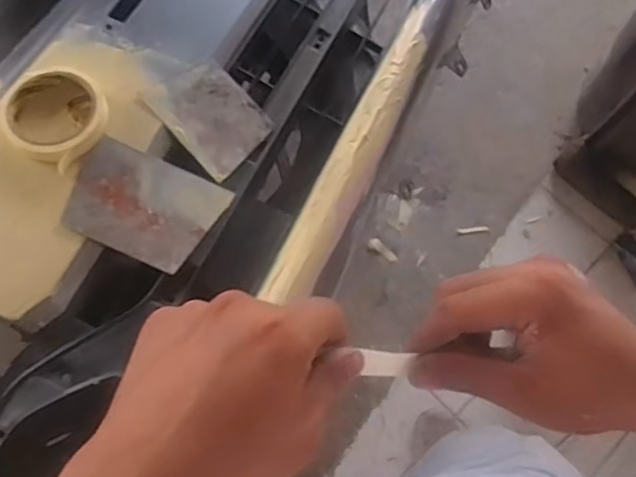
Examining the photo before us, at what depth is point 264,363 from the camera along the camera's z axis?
0.804 feet

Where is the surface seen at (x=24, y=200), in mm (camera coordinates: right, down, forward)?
(-271, -35, 571)

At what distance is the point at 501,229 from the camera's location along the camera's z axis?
1.636m

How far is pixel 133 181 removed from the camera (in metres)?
0.595

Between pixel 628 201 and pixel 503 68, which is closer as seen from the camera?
pixel 628 201

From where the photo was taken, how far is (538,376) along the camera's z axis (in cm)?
29.9

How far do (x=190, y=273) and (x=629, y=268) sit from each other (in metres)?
1.416

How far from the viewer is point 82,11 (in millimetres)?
679

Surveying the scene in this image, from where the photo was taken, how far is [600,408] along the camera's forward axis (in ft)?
0.948

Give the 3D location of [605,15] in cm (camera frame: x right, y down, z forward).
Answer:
(86.6, -67.3, 186.8)

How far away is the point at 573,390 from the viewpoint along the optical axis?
0.954 feet

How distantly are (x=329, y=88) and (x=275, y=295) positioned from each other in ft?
0.954

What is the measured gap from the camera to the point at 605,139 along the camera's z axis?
1634 mm

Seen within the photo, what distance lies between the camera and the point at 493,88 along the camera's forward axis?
1.885 m

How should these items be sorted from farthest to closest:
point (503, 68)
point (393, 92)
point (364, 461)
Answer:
point (503, 68) > point (364, 461) > point (393, 92)

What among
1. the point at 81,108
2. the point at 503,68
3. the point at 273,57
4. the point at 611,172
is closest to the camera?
the point at 81,108

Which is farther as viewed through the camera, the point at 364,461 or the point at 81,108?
the point at 364,461

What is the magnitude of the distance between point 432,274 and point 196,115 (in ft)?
3.518

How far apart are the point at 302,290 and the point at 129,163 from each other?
20.9cm

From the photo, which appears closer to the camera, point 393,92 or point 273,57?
point 393,92

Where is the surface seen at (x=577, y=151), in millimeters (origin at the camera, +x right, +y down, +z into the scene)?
(699, -235, 1666)

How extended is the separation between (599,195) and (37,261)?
5.028 feet

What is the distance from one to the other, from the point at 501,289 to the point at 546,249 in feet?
4.802
